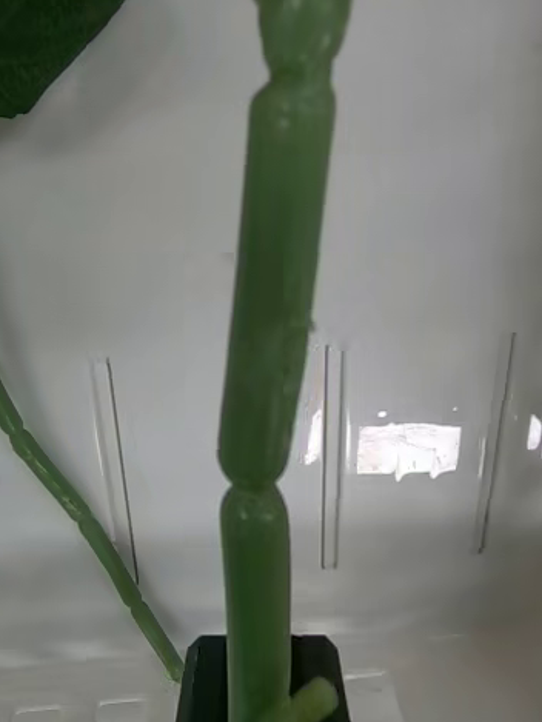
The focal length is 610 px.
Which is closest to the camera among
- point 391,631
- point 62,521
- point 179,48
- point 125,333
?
point 179,48

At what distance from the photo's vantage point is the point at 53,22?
0.110 meters

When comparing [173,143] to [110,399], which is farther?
[110,399]

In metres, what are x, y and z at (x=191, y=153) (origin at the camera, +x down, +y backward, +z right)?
(-0.045, -0.130, -0.017)

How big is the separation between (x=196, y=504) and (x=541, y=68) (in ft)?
0.448

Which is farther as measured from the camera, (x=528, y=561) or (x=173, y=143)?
(x=528, y=561)

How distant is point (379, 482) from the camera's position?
0.569ft

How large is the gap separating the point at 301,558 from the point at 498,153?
0.121 meters

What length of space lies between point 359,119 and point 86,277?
2.79 inches

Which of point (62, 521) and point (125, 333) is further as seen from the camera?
point (62, 521)

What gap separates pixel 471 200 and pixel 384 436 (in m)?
0.065

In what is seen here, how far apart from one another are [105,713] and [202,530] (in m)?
0.068

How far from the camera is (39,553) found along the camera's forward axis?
0.169 metres

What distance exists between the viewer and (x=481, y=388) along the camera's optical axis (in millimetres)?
166

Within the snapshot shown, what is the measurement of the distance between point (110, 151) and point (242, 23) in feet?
0.125

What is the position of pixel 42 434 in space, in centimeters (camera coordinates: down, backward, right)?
(1.9, -15.4, -5.9)

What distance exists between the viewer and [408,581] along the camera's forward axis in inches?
7.47

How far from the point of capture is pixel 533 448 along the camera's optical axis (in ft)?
0.569

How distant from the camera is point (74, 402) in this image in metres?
0.151

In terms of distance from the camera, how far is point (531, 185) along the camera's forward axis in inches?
5.72

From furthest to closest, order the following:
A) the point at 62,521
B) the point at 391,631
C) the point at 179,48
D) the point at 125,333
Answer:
the point at 391,631 > the point at 62,521 > the point at 125,333 > the point at 179,48

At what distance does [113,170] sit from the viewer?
0.423 feet

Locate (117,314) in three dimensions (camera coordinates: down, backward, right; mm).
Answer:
(-11, -142, -36)
